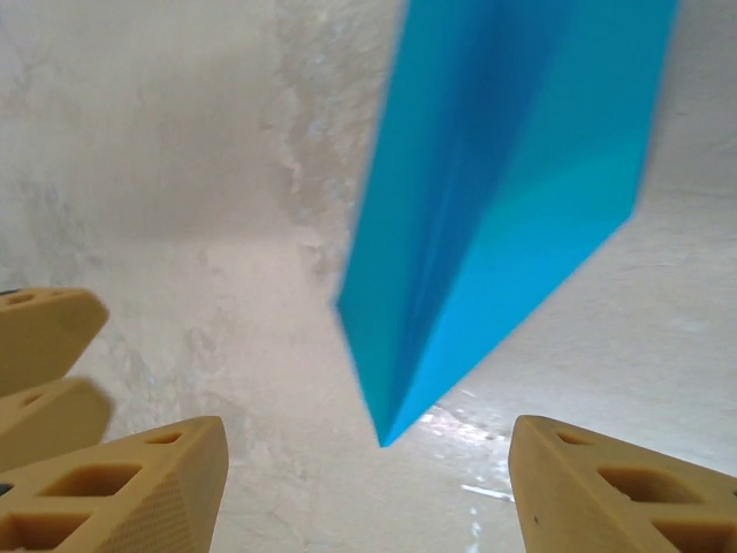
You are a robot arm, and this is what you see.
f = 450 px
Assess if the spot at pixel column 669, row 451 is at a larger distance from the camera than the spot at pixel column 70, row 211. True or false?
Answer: false
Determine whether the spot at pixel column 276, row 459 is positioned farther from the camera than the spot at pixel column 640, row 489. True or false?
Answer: true
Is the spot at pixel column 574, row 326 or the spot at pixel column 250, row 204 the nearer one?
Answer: the spot at pixel column 574, row 326
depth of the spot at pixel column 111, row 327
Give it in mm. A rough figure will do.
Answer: 358 millimeters
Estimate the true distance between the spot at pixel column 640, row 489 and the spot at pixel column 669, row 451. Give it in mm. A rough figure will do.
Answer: 102 millimeters
